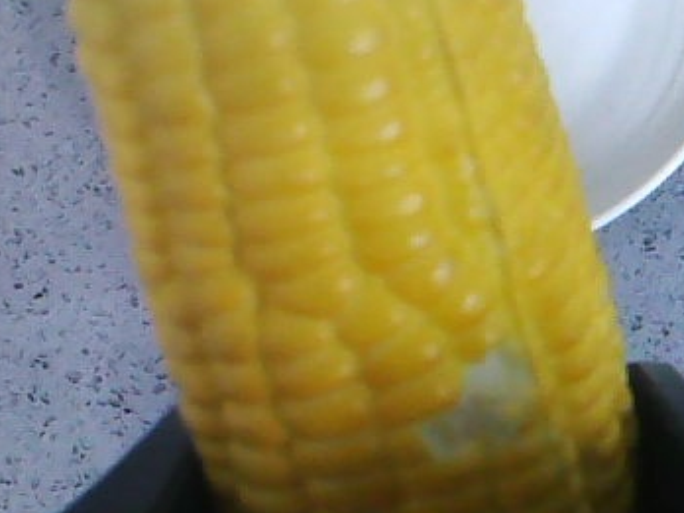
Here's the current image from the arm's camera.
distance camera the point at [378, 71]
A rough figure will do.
Estimated at 8 cm.
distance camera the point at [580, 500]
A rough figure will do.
Estimated at 9 cm.
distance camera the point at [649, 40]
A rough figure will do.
Estimated at 28 cm.
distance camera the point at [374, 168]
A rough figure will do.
Estimated at 8 cm.
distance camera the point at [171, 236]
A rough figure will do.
Estimated at 9 cm.
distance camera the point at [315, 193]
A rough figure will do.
Estimated at 8 cm.
